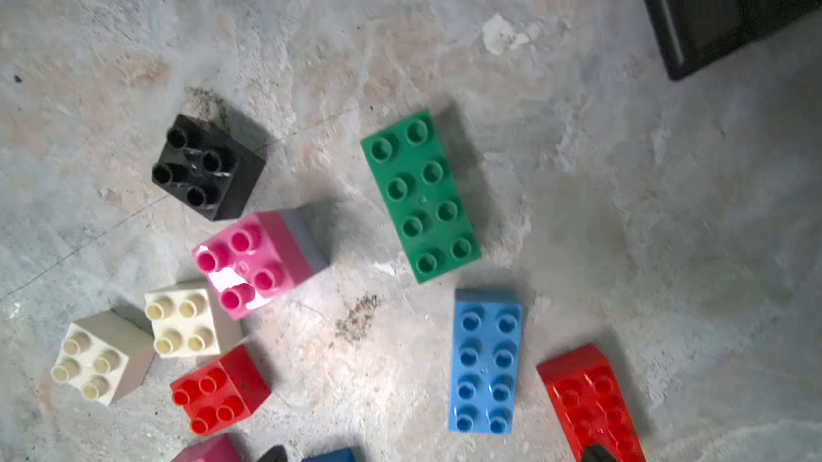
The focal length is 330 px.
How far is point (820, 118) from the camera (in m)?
0.15
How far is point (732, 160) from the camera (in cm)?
15.3
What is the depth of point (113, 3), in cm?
14.5
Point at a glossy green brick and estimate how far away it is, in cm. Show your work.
Position in the image: (404, 152)
Endpoints: (388, 211), (455, 183)
Span in pixels = sqrt((455 - 388)**2 + (211 - 183)**2) = 73 px
True span ~ 3.1 cm
Depth = focal length * true span / span in pixels = 330 * 3.1 / 73 = 14.0 cm
